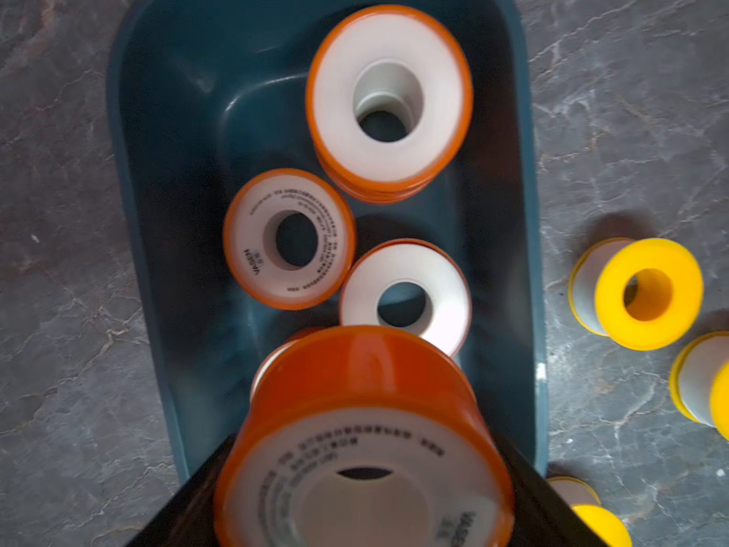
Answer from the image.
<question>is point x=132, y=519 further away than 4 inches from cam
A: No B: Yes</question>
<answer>B: Yes</answer>
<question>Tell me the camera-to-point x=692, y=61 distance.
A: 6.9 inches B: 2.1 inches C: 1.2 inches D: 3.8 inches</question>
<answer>A: 6.9 inches</answer>
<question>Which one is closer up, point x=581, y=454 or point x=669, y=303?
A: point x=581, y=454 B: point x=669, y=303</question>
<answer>B: point x=669, y=303</answer>
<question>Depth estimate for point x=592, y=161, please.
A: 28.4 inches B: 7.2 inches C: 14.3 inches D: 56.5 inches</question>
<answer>B: 7.2 inches</answer>
